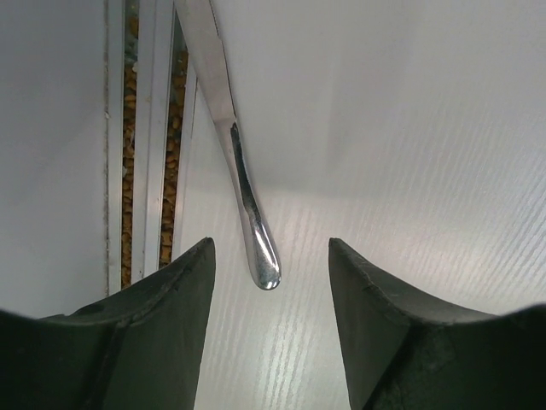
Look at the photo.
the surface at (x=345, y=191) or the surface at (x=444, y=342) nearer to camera the surface at (x=444, y=342)
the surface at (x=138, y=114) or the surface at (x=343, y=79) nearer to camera the surface at (x=343, y=79)
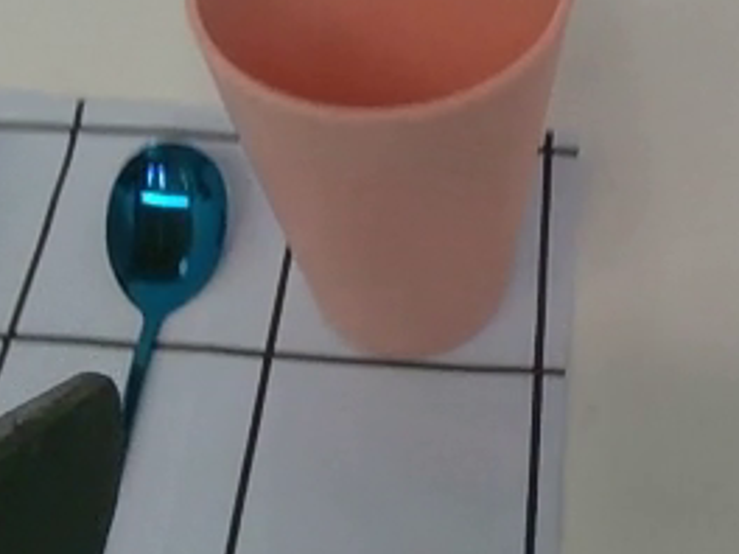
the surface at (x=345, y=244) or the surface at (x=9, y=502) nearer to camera the surface at (x=9, y=502)
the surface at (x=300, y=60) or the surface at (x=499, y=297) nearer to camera the surface at (x=300, y=60)
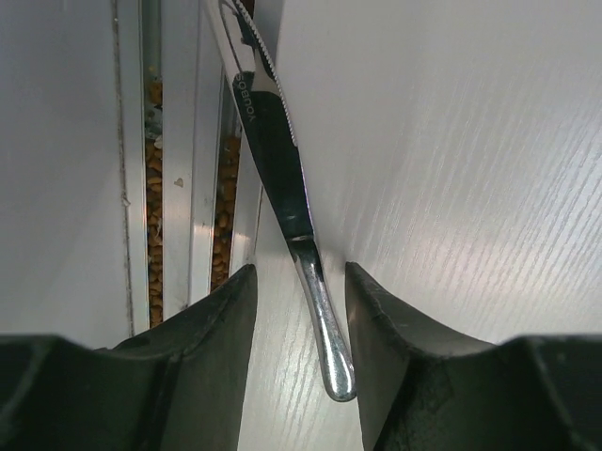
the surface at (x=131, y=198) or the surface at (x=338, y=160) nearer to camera the surface at (x=338, y=160)
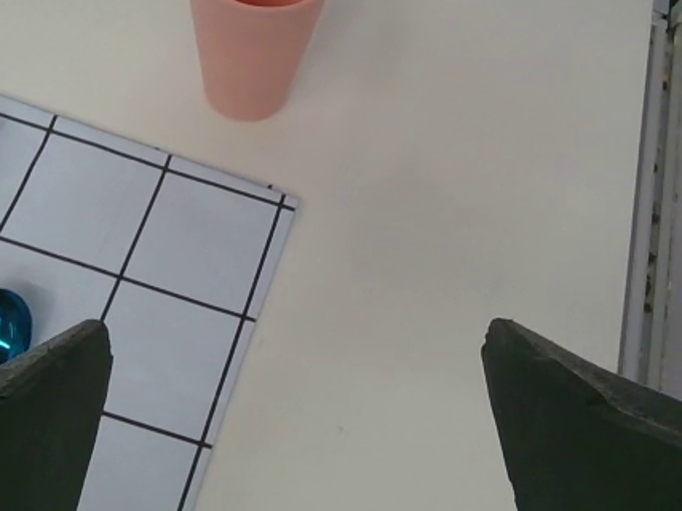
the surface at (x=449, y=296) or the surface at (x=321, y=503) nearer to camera the surface at (x=321, y=503)
